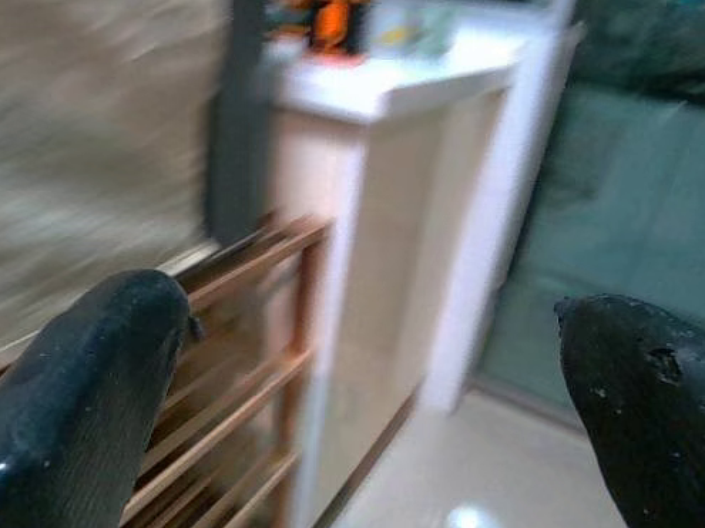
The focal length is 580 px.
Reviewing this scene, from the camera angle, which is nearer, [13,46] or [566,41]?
[13,46]

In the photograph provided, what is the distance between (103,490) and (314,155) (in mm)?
610

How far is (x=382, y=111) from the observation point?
0.593 metres

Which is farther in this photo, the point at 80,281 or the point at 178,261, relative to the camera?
the point at 178,261

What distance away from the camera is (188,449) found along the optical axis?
0.598 metres

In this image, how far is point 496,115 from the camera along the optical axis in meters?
1.009

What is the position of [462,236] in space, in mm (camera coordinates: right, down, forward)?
(206, -52, 1093)

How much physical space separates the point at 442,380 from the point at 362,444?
0.288 metres

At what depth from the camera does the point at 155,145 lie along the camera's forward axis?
0.403m

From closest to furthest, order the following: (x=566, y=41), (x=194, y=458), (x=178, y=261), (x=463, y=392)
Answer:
(x=178, y=261), (x=194, y=458), (x=566, y=41), (x=463, y=392)

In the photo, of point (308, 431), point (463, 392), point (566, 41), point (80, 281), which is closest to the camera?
point (80, 281)

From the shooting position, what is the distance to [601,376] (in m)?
0.088

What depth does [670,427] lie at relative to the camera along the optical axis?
73mm

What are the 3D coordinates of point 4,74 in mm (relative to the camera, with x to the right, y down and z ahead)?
(-184, -100, 292)

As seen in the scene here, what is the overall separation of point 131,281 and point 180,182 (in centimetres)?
37.5

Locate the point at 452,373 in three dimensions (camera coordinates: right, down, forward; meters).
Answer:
(0.203, 0.224, 1.190)

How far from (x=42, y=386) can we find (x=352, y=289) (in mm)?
682

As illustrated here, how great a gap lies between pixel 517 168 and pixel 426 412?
1.810 ft

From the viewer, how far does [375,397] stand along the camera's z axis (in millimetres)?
961

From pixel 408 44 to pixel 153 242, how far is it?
63.9 cm

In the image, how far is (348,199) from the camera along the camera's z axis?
662 millimetres

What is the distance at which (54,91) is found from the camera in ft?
1.048

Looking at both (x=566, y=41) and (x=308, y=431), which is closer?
(x=308, y=431)
